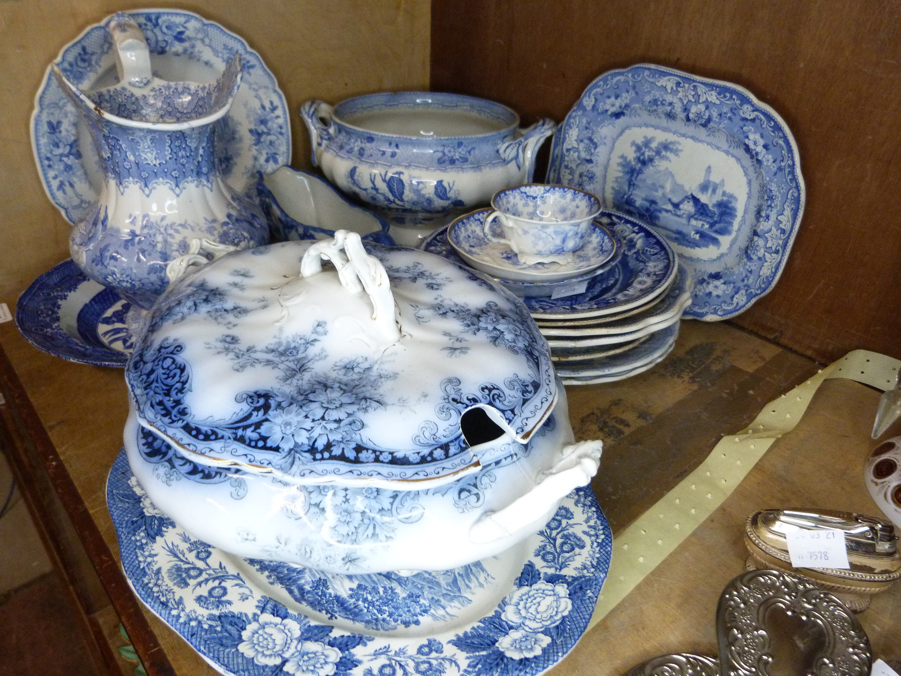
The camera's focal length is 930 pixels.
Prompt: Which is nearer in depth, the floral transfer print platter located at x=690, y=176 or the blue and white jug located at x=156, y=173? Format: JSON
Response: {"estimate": "blue and white jug"}

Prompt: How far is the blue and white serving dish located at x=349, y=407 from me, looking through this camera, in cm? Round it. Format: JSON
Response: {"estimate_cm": 53}

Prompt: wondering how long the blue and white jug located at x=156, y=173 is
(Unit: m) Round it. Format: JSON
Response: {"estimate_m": 0.24}

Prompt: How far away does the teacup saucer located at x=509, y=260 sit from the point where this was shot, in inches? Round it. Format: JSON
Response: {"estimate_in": 32}

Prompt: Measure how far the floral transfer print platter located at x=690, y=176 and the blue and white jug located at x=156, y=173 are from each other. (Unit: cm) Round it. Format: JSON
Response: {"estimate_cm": 48}

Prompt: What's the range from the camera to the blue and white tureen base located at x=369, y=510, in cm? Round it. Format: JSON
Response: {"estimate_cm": 54}

